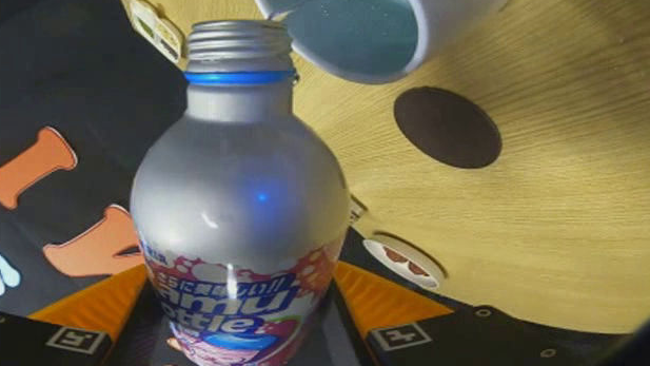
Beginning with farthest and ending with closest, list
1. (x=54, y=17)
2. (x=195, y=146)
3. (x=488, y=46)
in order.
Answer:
(x=54, y=17)
(x=488, y=46)
(x=195, y=146)

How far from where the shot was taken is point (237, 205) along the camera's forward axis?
0.257ft

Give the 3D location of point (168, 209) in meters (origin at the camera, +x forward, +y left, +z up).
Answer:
(0.078, 0.038, -0.008)

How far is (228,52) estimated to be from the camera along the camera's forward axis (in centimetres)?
7.5

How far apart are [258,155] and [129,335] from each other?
73mm

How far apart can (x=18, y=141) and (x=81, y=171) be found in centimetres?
15.1

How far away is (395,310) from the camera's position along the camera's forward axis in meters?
0.106

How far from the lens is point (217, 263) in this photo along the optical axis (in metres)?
0.081

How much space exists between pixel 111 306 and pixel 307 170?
8.0 centimetres

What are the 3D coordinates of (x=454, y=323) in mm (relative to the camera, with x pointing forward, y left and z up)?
(87, -40, -46)

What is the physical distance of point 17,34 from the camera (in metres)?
0.411

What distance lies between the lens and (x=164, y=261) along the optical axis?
84 mm

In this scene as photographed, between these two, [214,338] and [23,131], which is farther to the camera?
[23,131]

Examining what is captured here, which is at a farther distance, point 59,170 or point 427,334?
point 59,170

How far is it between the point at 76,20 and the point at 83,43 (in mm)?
63

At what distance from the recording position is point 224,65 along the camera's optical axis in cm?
7.5

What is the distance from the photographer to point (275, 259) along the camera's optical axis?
8.5cm
